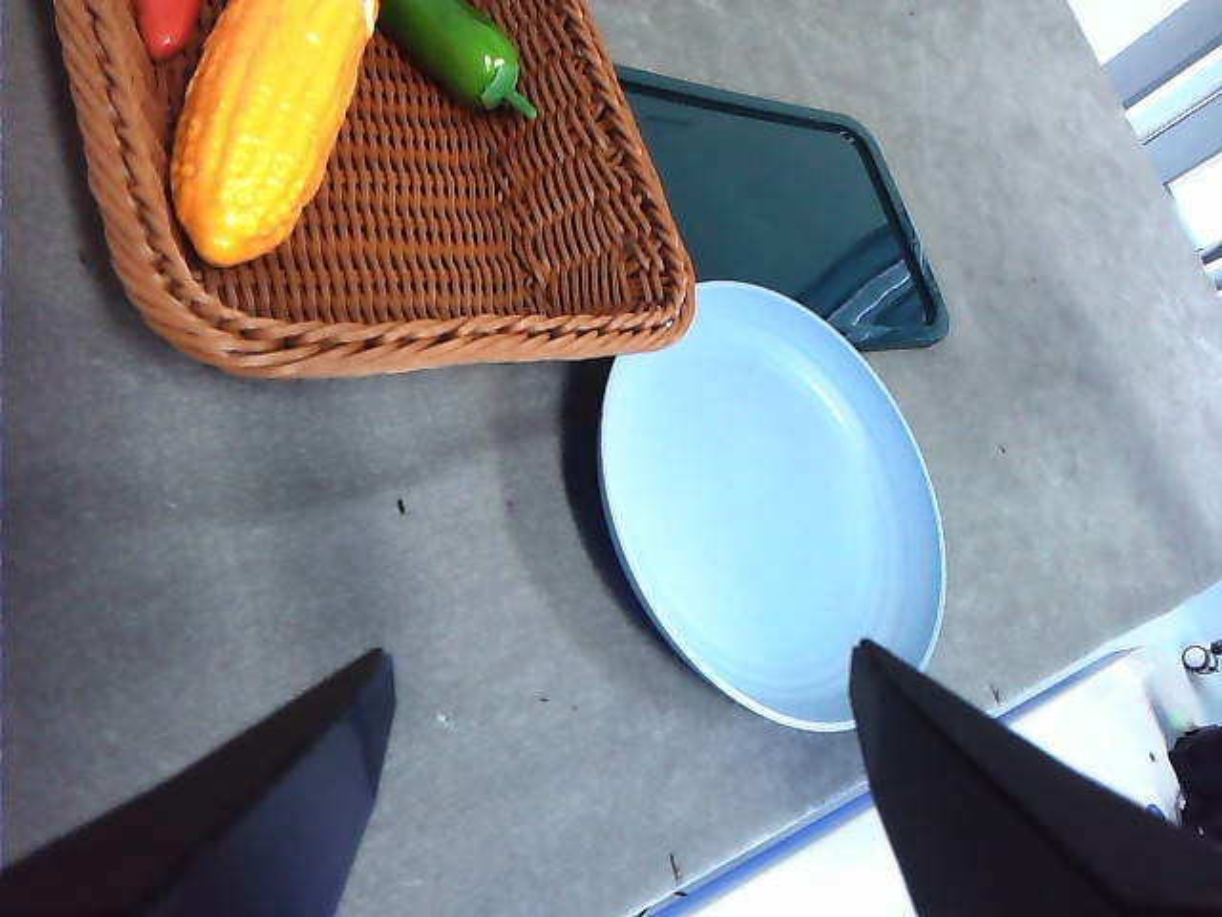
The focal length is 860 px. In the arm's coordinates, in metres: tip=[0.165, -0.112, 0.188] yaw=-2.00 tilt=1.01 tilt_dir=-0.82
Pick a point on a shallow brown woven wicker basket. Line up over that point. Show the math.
Shallow brown woven wicker basket: pixel (464, 237)
Going straight down, the gripper lands at: (320, 828)
Offset right in the image ≈ 0.012 m
Offset up in the image ≈ 0.218 m
Image right, in the arm's axes = (cos(yaw), sin(yaw)) = (cos(-2.00), sin(-2.00)) = (-0.416, -0.909)
Image up, in the arm's axes = (-sin(yaw), cos(yaw)) = (0.909, -0.416)
Move = offset right × image right + offset up × image up = 0.012 × (-0.416, -0.909) + 0.218 × (0.909, -0.416) = (0.193, -0.102) m
Target = tip + move = (0.165, -0.112) + (0.193, -0.102) = (0.358, -0.214) m
Length of the move = √(0.193² + (-0.102)²) = 0.218 m
Already lined up (within 0.02 m)? 0.218 ≥ 0.02, so no
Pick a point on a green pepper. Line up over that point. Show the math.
Green pepper: pixel (451, 39)
Going straight down, the gripper lands at: (320, 828)
Offset right in the image ≈ -0.014 m (measured in the arm's xy plane; from this camera angle, the point appears right of the landing spot)
Offset up in the image ≈ 0.282 m
Image right, in the arm's axes = (cos(yaw), sin(yaw)) = (cos(-2.00), sin(-2.00)) = (-0.416, -0.909)
Image up, in the arm's axes = (-sin(yaw), cos(yaw)) = (0.909, -0.416)
Move = offset right × image right + offset up × image up = -0.014 × (-0.416, -0.909) + 0.282 × (0.909, -0.416) = (0.262, -0.105) m
Target = tip + move = (0.165, -0.112) + (0.262, -0.105) = (0.427, -0.217) m
Length of the move = √(0.262² + (-0.105)²) = 0.282 m
Already lined up (within 0.02 m)? 0.282 ≥ 0.02, so no
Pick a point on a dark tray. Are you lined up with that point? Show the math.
Dark tray: pixel (787, 205)
Going straight down, the gripper lands at: (320, 828)
Offset right in the image ≈ 0.200 m
Offset up in the image ≈ 0.348 m
Image right, in the arm's axes = (cos(yaw), sin(yaw)) = (cos(-2.00), sin(-2.00)) = (-0.416, -0.909)
Image up, in the arm's axes = (-sin(yaw), cos(yaw)) = (0.909, -0.416)
Move = offset right × image right + offset up × image up = 0.200 × (-0.416, -0.909) + 0.348 × (0.909, -0.416) = (0.233, -0.327) m
Target = tip + move = (0.165, -0.112) + (0.233, -0.327) = (0.398, -0.439) m
Length of the move = √(0.233² + (-0.327)²) = 0.402 m
Lined up (within 0.02 m)? 0.402 ≥ 0.02, so no
